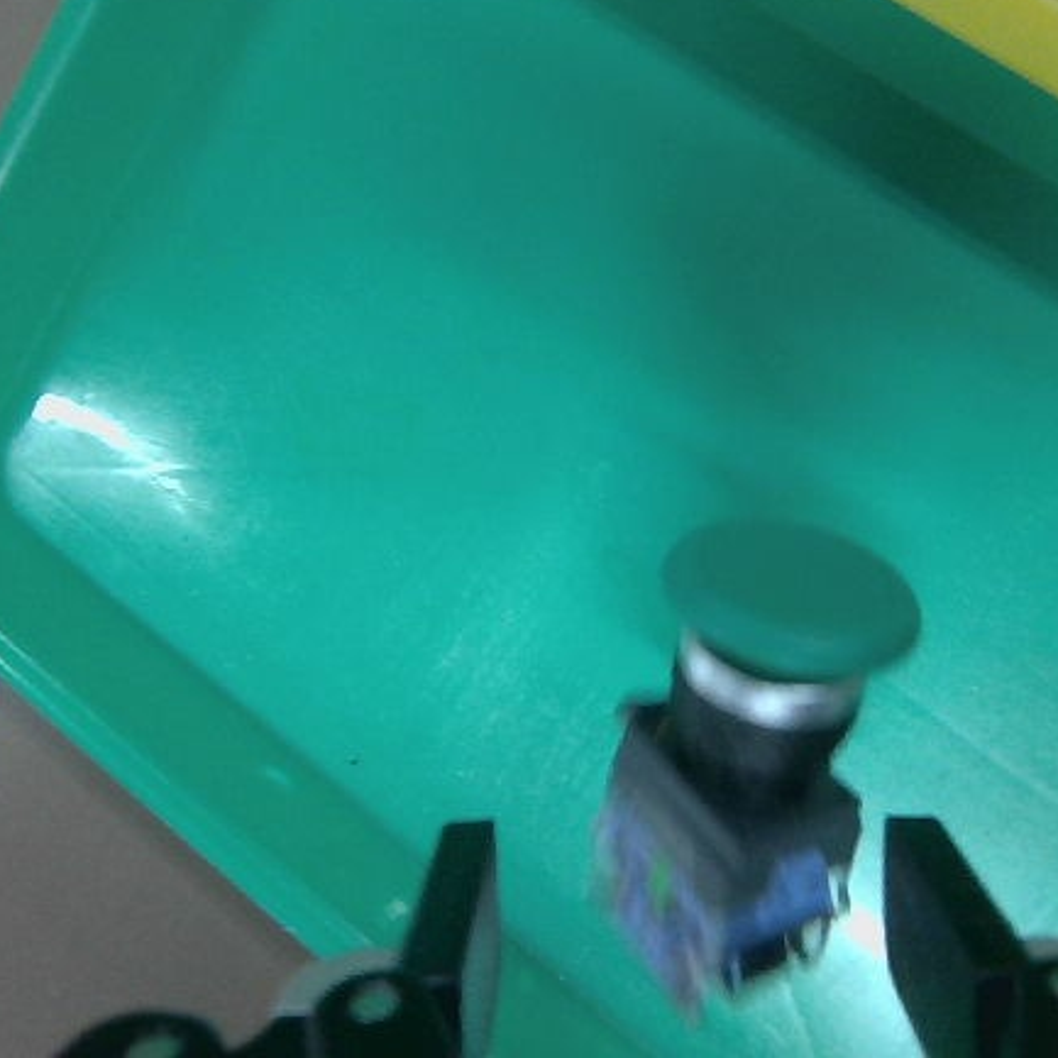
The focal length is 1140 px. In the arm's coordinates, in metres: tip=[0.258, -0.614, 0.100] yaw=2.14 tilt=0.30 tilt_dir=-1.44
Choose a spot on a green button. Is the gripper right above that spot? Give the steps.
Green button: pixel (856, 612)
Where the gripper would land: (738, 794)
Offset right in the picture ≈ 0.020 m
Offset up in the picture ≈ 0.030 m
Picture right, in the arm's axes = (cos(yaw), sin(yaw)) = (cos(2.14), sin(2.14)) = (-0.539, 0.842)
Picture up, in the arm's axes = (-sin(yaw), cos(yaw)) = (-0.842, -0.539)
Move = offset right × picture right + offset up × picture up = 0.020 × (-0.539, 0.842) + 0.030 × (-0.842, -0.539) = (-0.036, 0.001) m
Target = tip + move = (0.258, -0.614) + (-0.036, 0.001) = (0.222, -0.613) m
Distance to move = √((-0.036)² + 0.001²) = 0.036 m
Lined up (within 0.02 m)? 0.036 ≥ 0.02, so no
